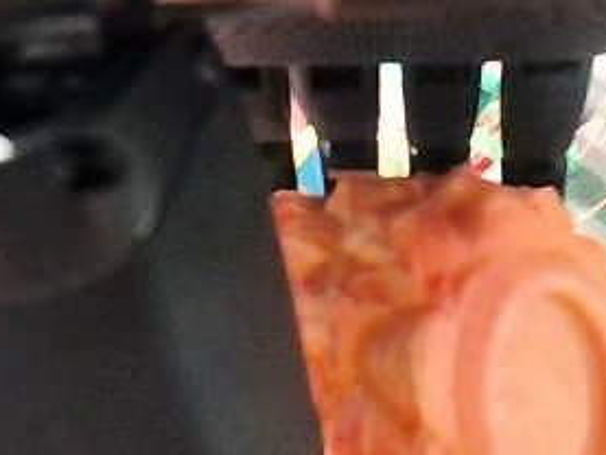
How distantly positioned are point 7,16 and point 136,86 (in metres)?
0.01

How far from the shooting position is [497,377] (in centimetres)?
8.6

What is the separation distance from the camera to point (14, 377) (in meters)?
0.05

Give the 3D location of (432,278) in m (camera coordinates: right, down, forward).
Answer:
(0.018, 0.007, 0.091)

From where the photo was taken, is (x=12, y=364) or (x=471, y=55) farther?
(x=471, y=55)

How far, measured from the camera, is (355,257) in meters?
0.10

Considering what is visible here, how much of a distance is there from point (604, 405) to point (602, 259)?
2.2 centimetres

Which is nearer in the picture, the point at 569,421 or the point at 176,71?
the point at 176,71

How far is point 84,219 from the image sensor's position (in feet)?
0.16

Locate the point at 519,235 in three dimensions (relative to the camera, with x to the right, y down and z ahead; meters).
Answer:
(0.032, 0.001, 0.094)

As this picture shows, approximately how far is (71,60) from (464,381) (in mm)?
60

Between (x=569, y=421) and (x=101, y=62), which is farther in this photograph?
(x=569, y=421)

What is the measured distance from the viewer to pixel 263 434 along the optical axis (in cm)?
6.4

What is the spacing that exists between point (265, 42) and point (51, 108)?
0.03m

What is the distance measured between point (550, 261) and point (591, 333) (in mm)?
13

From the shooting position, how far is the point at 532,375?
0.09m

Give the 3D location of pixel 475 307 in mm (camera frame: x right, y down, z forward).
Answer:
(24, 11, 89)

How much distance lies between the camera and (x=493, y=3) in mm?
62

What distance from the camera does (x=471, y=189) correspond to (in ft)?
0.33

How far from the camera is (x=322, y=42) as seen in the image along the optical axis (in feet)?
0.26

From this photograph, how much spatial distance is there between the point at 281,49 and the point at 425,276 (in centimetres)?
3.7
